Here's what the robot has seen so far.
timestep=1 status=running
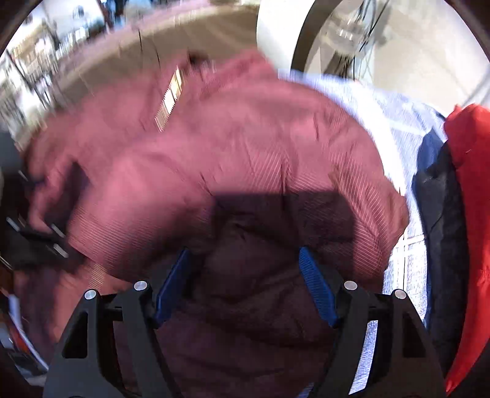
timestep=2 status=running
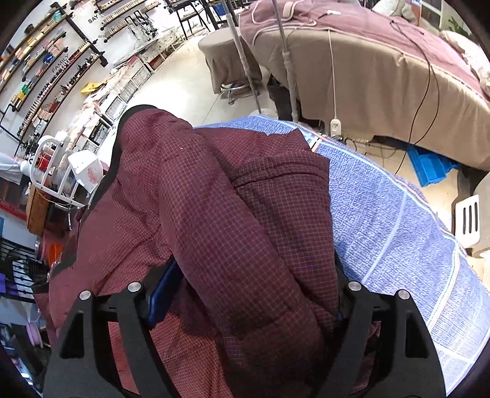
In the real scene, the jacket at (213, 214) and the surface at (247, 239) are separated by 1.8 centimeters, point to point.
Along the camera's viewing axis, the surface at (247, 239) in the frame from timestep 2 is 7.5 centimeters out.
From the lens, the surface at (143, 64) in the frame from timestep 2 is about 175.5 centimeters away.
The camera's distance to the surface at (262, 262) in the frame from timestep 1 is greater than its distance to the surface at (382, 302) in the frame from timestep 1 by 6.9 centimeters.
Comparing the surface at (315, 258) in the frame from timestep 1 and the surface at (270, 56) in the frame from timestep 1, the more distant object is the surface at (270, 56) in the frame from timestep 1.
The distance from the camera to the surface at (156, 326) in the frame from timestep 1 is 5.7 centimeters.
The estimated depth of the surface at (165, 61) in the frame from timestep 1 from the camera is 66.6 centimeters.
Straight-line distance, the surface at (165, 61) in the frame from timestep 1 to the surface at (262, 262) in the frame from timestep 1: 96.9 centimeters.
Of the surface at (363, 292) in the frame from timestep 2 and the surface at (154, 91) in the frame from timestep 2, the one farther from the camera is the surface at (154, 91) in the frame from timestep 2.
